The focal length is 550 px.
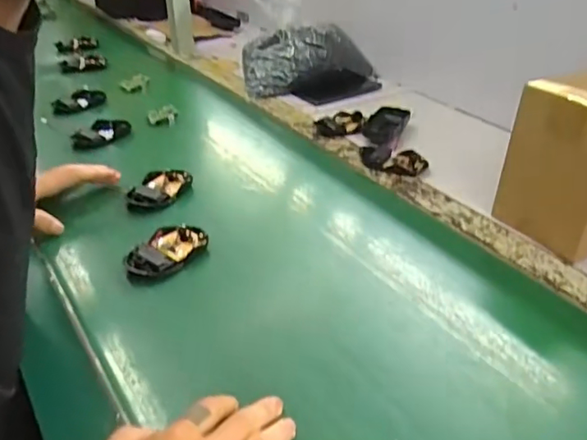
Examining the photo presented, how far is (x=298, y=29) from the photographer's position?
104.0 centimetres

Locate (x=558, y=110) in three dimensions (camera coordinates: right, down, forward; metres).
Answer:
(0.266, -0.110, 0.547)

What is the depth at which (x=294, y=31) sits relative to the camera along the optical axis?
1035 millimetres

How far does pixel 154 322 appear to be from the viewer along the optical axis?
0.522 meters

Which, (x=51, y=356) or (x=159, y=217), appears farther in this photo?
(x=159, y=217)

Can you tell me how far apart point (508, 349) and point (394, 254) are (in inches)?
6.57

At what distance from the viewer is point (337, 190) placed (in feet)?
2.361

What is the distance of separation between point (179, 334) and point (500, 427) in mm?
283

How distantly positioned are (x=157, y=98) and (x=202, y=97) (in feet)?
0.279

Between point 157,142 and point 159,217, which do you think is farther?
point 157,142

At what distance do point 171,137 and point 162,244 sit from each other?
33.6 centimetres

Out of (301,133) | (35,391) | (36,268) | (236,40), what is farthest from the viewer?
(236,40)

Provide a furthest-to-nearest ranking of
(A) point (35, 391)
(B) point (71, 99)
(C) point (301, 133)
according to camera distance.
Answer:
(B) point (71, 99) → (C) point (301, 133) → (A) point (35, 391)

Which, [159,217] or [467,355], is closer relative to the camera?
[467,355]

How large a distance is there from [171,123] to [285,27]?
11.93 inches

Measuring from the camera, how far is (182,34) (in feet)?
3.962

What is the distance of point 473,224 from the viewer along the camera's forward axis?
64.9 centimetres

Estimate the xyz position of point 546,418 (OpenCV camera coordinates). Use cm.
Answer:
(19.9, 15.6, 42.9)

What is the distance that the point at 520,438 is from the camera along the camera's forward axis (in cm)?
41.8

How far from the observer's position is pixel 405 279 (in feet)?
1.845

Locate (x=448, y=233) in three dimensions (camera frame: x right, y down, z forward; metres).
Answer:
(0.179, 0.016, 0.631)

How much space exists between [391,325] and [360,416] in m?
0.101

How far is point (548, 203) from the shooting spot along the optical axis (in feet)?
1.909
